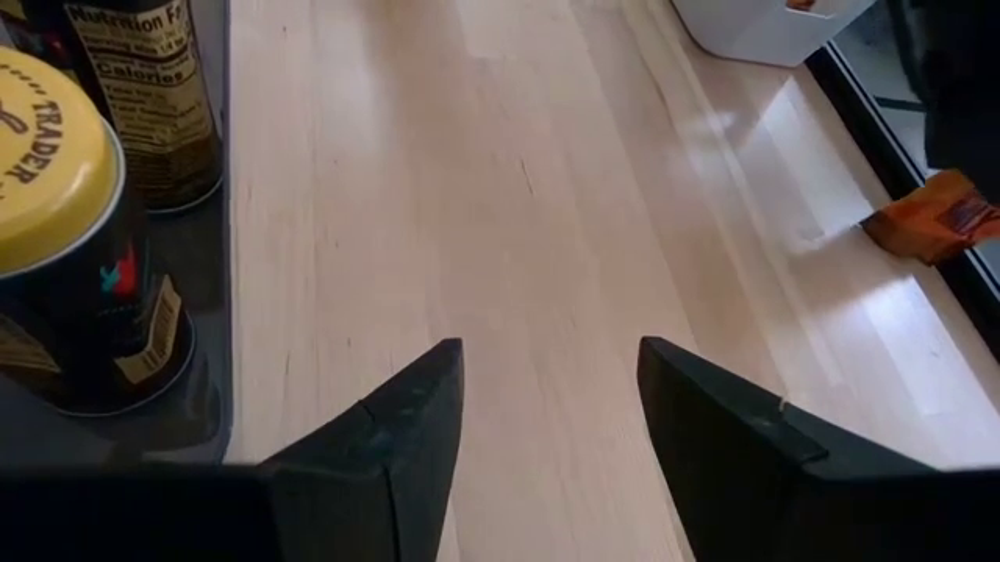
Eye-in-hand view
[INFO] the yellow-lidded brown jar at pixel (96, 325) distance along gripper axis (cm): 1.1
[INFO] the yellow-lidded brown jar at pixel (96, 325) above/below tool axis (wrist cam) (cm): up by 0.4
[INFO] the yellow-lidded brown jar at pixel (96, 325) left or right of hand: left
